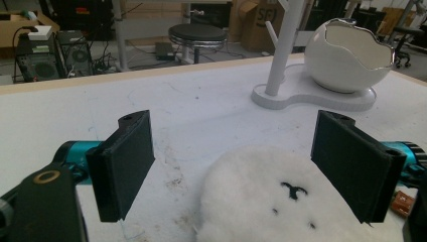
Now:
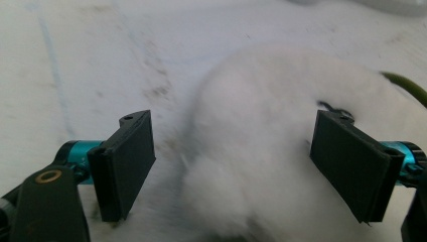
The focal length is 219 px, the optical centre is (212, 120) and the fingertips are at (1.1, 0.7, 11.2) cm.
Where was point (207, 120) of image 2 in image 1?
[208, 199]
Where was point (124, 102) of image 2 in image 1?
[152, 191]
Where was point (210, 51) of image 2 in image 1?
[210, 151]
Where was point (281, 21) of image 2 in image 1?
[259, 123]
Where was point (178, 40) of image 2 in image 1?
[187, 144]
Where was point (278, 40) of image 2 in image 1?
[258, 138]
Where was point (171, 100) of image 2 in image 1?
[184, 188]
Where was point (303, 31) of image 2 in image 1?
[276, 130]
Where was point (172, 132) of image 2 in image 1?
[186, 211]
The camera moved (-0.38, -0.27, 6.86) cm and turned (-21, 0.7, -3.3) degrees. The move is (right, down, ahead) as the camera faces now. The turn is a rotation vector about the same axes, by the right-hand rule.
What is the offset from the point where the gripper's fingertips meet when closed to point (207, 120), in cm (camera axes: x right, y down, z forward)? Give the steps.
In image 1: (208, 199)
Lens distortion: small
Corrected for the turn = (208, 199) rotated by (21, -0.7, 3.3) degrees = (204, 115)
Parallax in y = 115 - 120 = -5 px, too small to triangulate
Estimated depth ≈ 12.5 cm
Right of the camera = (x - centre x) * depth / focal length = (207 - 212) * 12.5 / 219 = -0.3 cm
Down from the camera = (y - centre y) * depth / focal length = (120 - 120) * 12.5 / 219 = 0.0 cm
From the fingertips = (right, down, depth) - fingertips = (-0.3, 0.0, 12.5) - (1.1, 0.7, 11.2) = (-1.4, -0.7, 1.3) cm
Between the fingers? maybe
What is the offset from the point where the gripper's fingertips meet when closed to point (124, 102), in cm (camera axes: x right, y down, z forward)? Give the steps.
In image 1: (152, 191)
Lens distortion: small
Corrected for the turn = (152, 191) rotated by (21, -0.7, 3.3) degrees = (150, 105)
Parallax in x = 150 - 124 = 26 px
Pixels from centre = 150 - 212 = -62 px
Depth = (focal length * move right - pixels from centre * move ahead) / parallax = (219 * (-0.38) - (-62) * 6.86) / 26 = (-83.22 - (-425.32)) / 26 = 342.1 / 26 = 13.2 cm
Right of the camera = (x - centre x) * depth / focal length = (124 - 212) * 13.2 / 219 = -5.3 cm
Down from the camera = (y - centre y) * depth / focal length = (102 - 120) * 13.2 / 219 = -1.1 cm
From the fingertips = (right, down, depth) - fingertips = (-5.3, -1.1, 13.2) - (1.1, 0.7, 11.2) = (-6.4, -1.8, 2.0) cm
Between the fingers? no
